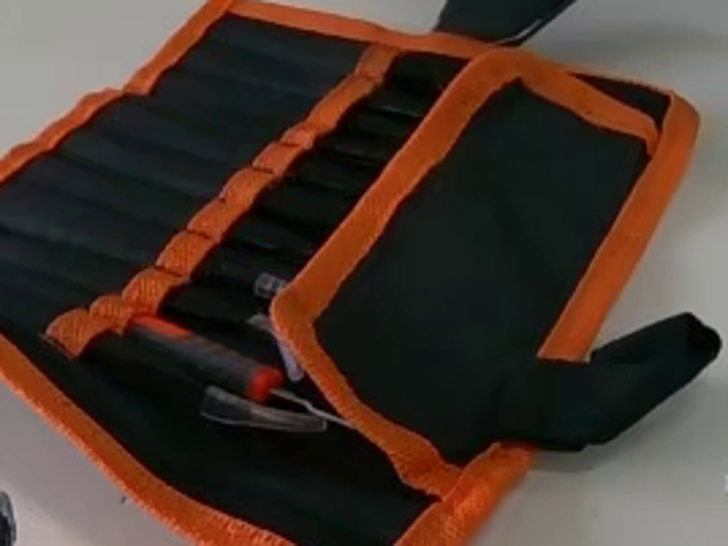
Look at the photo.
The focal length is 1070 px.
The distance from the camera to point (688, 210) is 0.277 m.
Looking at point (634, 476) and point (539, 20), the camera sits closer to point (634, 476).
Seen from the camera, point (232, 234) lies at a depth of 0.266 m.
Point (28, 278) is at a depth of 0.253 m.
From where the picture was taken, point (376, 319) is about 0.241 m away.
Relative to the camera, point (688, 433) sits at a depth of 0.217 m.
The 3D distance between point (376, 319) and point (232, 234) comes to 0.047 m.
